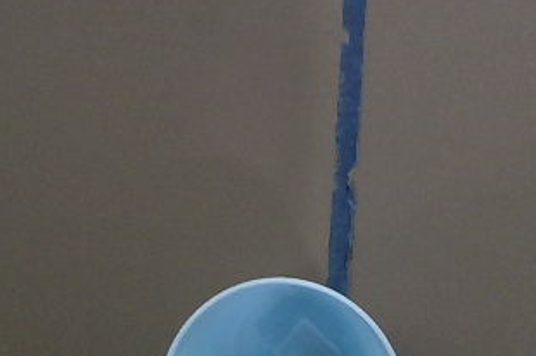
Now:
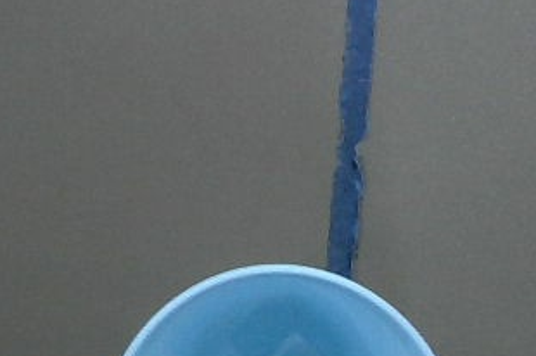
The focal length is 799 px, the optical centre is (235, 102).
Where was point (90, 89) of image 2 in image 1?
[142, 133]
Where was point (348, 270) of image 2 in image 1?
[344, 269]
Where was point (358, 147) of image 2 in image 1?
[351, 173]
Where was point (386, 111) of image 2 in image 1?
[372, 144]
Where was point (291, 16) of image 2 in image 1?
[296, 71]
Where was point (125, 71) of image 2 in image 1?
[168, 119]
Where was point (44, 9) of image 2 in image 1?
[104, 72]
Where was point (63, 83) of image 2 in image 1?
[121, 129]
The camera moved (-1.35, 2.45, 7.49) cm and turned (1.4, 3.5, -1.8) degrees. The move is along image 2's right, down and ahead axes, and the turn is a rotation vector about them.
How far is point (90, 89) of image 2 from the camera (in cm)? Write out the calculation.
In image 1: (142, 133)
Lens distortion: small
Without the rotation = (142, 133) rotated by (-1.4, -3.5, 1.8) degrees = (91, 149)
Parallax in y = 149 - 89 = 60 px
Pixels from centre = 149 - 102 = 47 px
Depth = (focal length * move down - pixels from centre * move ahead) / parallax = (799 * 2.45 - 47 * 7.49) / 60 = (1957.55 - 352.03) / 60 = 1605.52 / 60 = 26.8 cm
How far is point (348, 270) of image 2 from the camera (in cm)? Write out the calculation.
In image 1: (344, 269)
Lens distortion: small
Without the rotation = (344, 269) rotated by (-1.4, -3.5, 1.8) degrees = (290, 291)
Parallax in x = 290 - 348 = -58 px
Pixels from centre = 290 - 235 = 55 px
Depth = (focal length * move right - pixels from centre * move ahead) / parallax = (799 * (-1.35) - 55 * 7.49) / (-58) = (-1078.65 - 411.95) / (-58) = -1490.6 / (-58) = 25.7 cm
